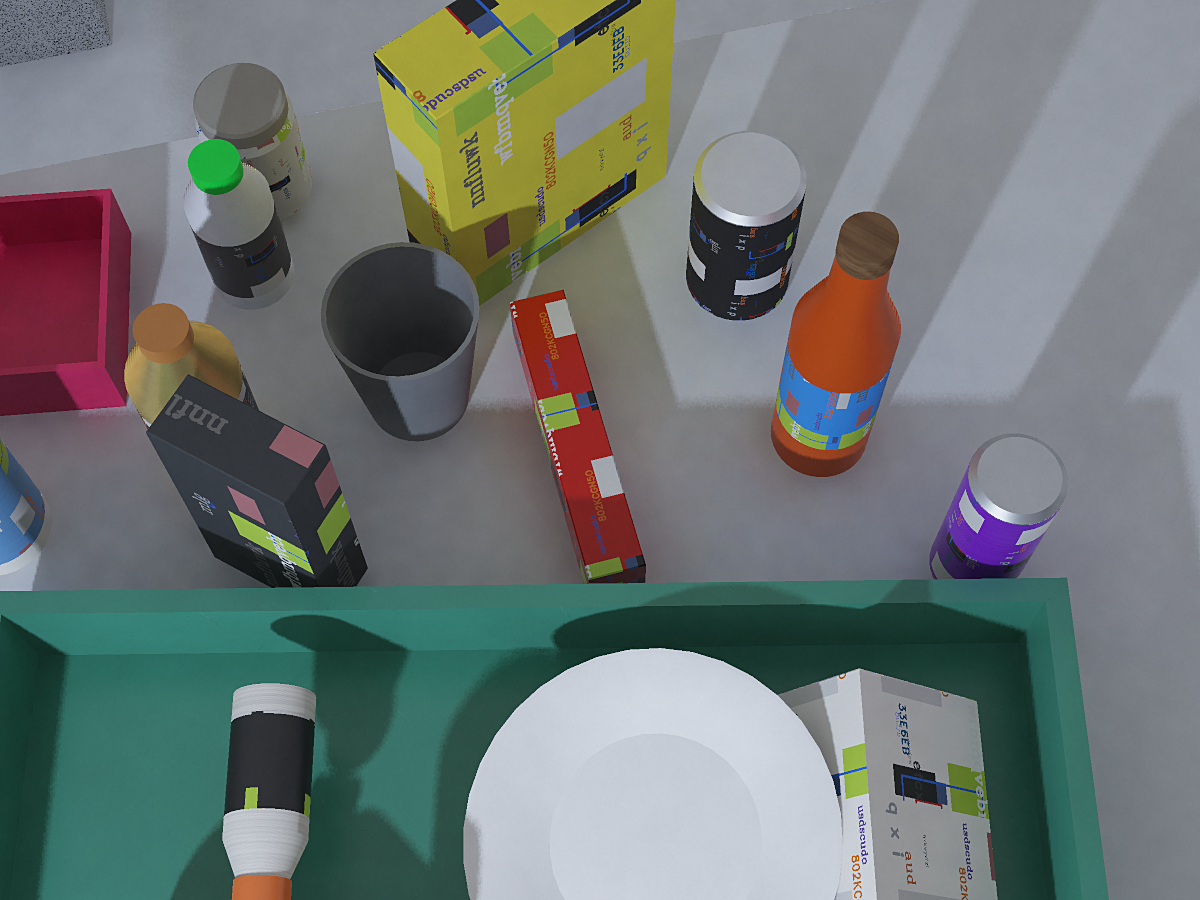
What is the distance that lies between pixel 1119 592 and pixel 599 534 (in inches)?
12.31

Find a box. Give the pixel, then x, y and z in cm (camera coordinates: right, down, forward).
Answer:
(257, 490), at (-17.2, 2.0, 89.3)

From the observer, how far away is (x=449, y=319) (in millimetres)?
1077

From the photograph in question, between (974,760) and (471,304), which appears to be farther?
(471,304)

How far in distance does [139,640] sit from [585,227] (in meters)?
0.385

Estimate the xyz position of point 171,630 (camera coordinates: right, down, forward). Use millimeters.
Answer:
(-242, 102, 1002)

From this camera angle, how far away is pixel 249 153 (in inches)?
42.90

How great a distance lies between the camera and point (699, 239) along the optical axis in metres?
1.070

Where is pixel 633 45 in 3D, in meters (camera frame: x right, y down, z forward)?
(0.019, -0.233, 1.021)

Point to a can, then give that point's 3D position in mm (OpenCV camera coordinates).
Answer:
(744, 224), at (83, -130, 1026)

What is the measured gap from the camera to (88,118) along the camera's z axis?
218.4 centimetres

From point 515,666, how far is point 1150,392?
433 mm

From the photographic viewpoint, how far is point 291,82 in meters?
2.206

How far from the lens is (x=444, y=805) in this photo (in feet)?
3.287

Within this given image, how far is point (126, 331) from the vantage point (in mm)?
1127

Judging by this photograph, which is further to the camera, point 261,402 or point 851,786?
point 261,402

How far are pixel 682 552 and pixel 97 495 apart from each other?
1.176 feet

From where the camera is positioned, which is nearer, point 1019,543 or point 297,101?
point 1019,543

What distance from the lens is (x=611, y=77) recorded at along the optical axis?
3.386 ft
